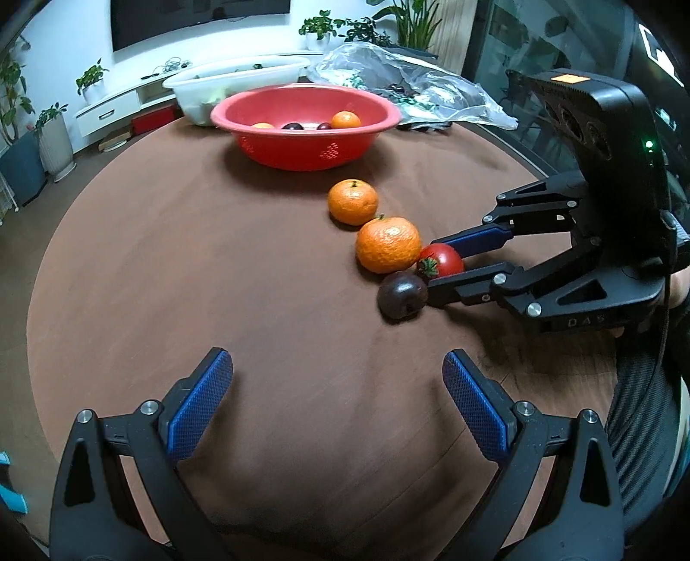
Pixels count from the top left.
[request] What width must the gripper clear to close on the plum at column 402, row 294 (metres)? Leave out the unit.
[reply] 0.031
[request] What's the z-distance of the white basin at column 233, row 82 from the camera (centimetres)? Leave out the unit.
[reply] 24.5
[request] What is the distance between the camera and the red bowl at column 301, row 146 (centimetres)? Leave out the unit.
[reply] 19.8
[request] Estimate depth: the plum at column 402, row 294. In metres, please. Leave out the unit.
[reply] 0.143
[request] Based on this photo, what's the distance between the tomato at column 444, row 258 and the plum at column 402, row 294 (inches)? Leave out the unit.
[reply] 1.5
